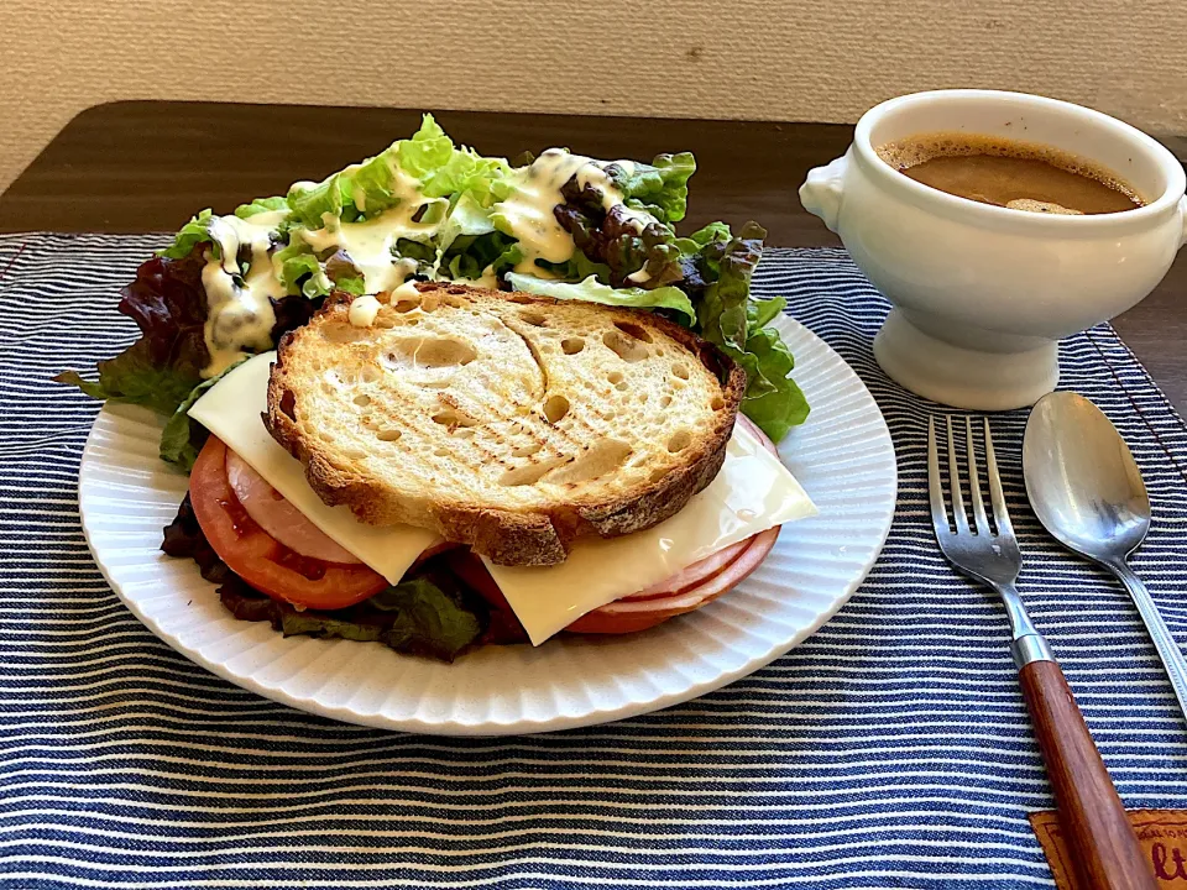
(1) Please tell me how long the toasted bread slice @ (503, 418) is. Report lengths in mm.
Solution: 138 mm
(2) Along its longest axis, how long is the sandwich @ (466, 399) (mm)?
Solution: 228 mm
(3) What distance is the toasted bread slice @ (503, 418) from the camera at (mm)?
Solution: 462 mm
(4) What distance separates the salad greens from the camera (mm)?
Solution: 529 mm
